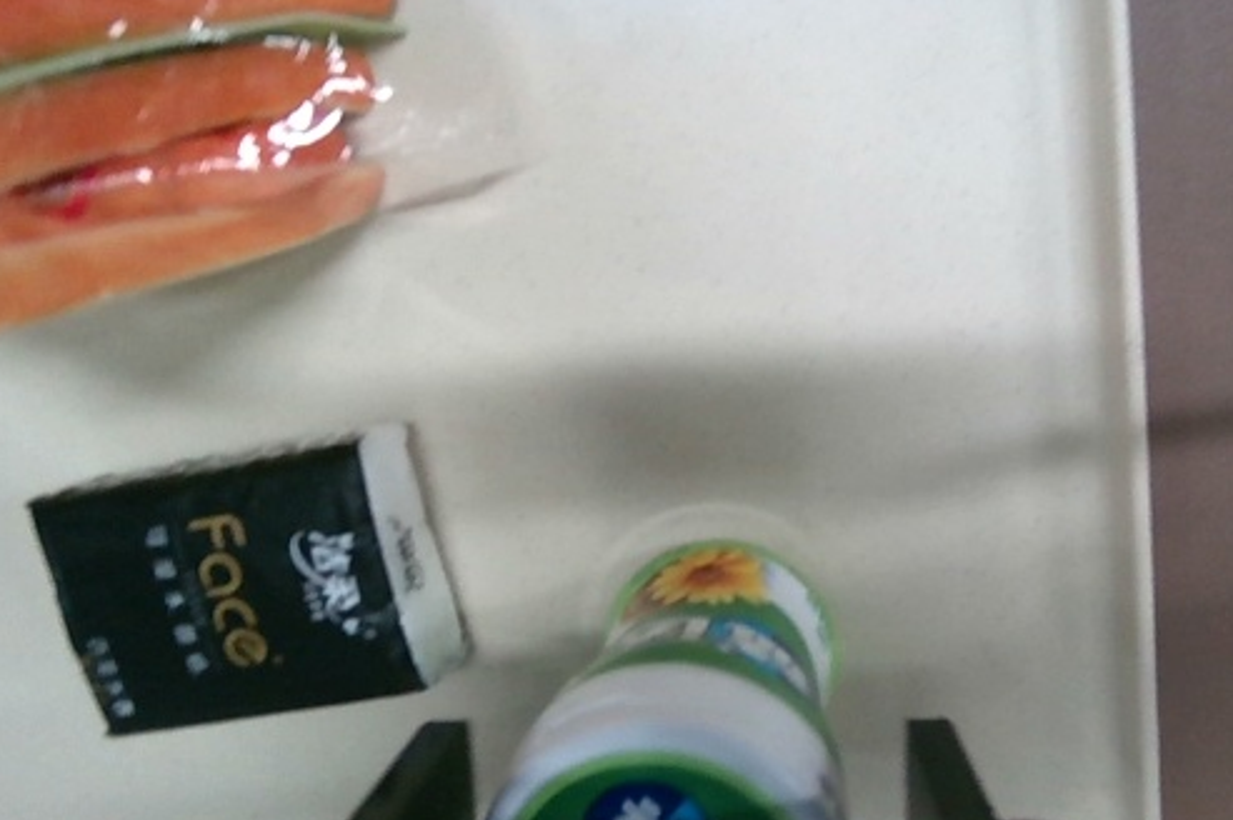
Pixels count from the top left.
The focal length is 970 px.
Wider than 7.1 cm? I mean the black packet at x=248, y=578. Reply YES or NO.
NO
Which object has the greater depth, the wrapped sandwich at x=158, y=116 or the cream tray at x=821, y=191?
cream tray
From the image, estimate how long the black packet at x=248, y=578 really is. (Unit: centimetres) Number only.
7.4
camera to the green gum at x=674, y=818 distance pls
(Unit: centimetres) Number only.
13.0
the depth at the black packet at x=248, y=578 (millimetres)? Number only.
189
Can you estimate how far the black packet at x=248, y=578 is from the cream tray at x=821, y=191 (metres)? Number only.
0.137
